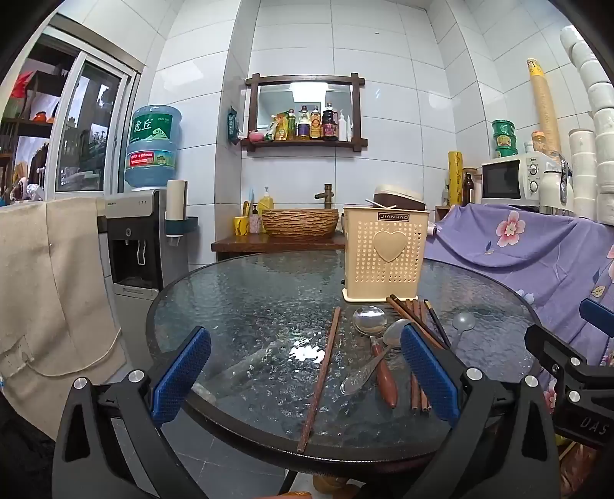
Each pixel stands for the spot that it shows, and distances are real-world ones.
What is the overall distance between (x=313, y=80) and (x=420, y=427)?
1688 mm

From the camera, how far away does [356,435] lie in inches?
5.31

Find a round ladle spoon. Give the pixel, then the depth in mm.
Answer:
[369, 321], 285 mm

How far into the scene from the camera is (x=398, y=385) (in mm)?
188

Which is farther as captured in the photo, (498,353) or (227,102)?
(227,102)

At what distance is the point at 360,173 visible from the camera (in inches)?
54.54

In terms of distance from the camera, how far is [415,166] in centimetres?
135.8

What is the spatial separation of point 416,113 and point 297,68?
0.882 m

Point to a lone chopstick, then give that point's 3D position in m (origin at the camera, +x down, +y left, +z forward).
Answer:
(321,374), at (0.110, -0.014, 0.203)

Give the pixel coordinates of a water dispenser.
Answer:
(132, 238)

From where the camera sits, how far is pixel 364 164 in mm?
1372

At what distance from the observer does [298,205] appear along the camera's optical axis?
1.439 metres

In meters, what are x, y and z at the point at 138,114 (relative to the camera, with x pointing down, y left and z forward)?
(-0.656, 0.763, 0.713)

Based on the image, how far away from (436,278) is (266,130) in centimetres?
132.8

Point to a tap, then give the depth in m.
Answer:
(328, 197), 1.335 m

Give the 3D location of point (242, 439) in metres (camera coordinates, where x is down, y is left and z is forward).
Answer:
(0.130, 0.046, 0.127)

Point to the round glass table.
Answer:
[250,299]

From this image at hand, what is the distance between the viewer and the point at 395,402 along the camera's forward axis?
0.522 ft

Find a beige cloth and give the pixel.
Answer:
(46, 284)

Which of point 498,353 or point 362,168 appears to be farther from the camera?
point 362,168

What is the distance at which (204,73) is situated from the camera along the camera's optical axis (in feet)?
2.927

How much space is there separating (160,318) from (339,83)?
163.1 centimetres

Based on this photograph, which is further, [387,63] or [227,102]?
[387,63]
